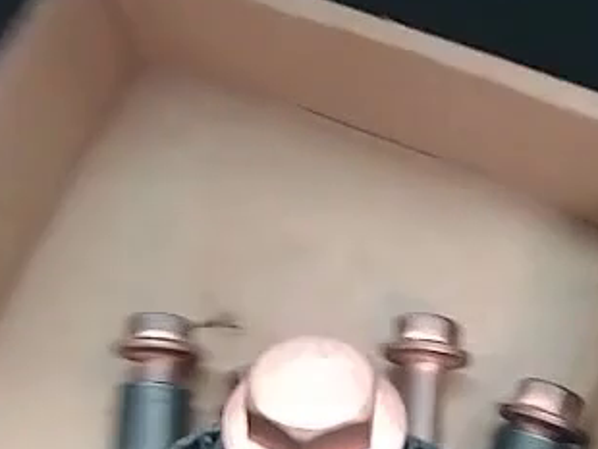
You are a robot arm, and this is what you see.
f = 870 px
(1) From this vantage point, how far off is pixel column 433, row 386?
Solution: 0.204 m.
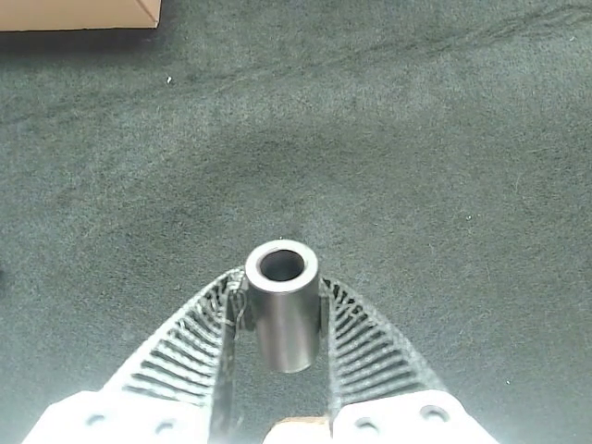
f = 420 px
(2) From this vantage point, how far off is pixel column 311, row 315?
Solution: 0.121 m.
